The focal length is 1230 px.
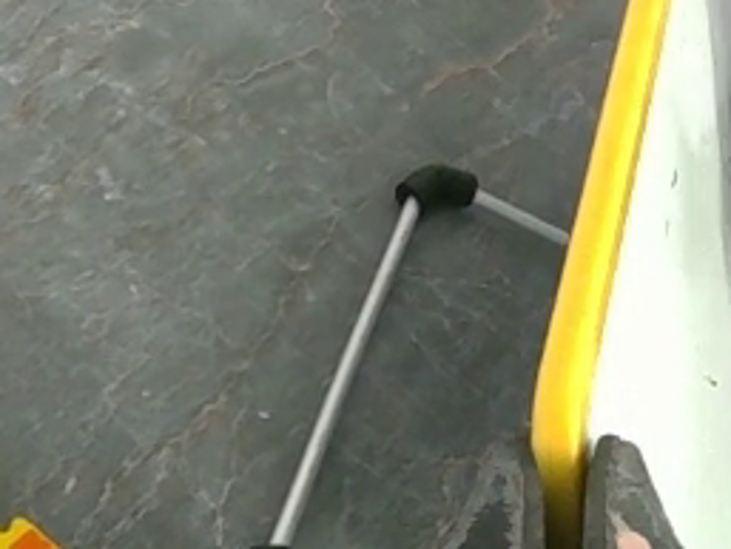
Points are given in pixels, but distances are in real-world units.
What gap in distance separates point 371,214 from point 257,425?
0.079 meters

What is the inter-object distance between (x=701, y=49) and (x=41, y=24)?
21.2cm

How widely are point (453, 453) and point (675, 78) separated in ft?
0.554

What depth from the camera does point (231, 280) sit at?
335mm

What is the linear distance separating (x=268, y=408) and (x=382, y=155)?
0.316 feet

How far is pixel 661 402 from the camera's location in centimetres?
17.0

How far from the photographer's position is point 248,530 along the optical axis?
30.0cm

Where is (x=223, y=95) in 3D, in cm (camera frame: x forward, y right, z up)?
(36.7, -3.9, 5.1)

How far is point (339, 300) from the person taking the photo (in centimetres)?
34.5

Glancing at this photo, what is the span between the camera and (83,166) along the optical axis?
0.337 meters

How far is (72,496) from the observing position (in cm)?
29.0

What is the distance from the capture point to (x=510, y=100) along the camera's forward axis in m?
0.413

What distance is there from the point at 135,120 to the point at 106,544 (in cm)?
12.1

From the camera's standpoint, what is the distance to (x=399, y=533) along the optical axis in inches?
12.36

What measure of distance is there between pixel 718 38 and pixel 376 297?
0.512ft

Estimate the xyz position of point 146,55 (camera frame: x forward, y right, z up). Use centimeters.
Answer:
(36.4, -5.9, 6.1)

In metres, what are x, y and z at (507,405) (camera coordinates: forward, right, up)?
(0.347, 0.041, -0.037)

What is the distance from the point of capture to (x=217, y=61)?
1.221 feet
